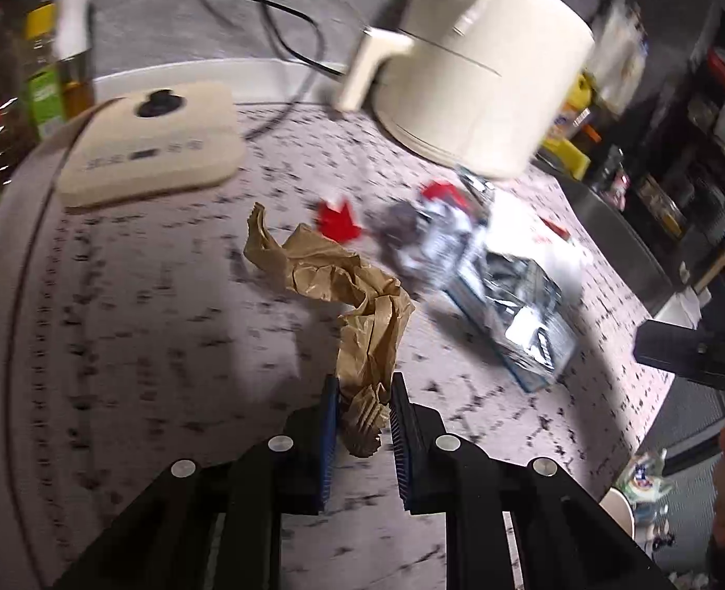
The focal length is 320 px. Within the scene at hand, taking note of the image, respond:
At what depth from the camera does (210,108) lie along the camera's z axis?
25.6cm

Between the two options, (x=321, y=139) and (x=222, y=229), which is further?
(x=321, y=139)

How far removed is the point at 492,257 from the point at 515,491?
6.51 inches

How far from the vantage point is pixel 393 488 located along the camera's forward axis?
0.440 ft

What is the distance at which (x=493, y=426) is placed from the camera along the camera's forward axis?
6.61 inches

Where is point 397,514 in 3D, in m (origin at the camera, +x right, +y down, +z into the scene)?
(0.017, 0.104, 0.126)

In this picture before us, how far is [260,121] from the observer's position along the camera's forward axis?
1.032 feet

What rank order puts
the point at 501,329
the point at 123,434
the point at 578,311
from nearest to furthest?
the point at 123,434, the point at 501,329, the point at 578,311

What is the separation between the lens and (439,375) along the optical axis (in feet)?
0.593

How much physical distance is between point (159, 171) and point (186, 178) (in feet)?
0.075

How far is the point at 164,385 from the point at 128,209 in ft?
0.486

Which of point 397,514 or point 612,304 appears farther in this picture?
point 612,304

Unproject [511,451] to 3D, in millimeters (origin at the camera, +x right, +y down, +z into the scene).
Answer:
(90, 93, 160)

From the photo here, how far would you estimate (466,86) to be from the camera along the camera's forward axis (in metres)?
0.261

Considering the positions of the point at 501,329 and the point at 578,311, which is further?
the point at 578,311

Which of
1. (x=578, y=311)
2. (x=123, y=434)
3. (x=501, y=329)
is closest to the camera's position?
(x=123, y=434)

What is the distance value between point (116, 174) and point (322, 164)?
184 mm

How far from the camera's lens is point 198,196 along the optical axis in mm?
218

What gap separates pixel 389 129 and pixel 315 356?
0.299 metres

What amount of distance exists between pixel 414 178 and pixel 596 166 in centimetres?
57.4

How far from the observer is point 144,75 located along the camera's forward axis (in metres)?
0.266

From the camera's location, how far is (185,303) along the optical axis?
0.163 m

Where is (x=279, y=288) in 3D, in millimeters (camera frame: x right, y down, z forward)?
(-50, -4, 187)
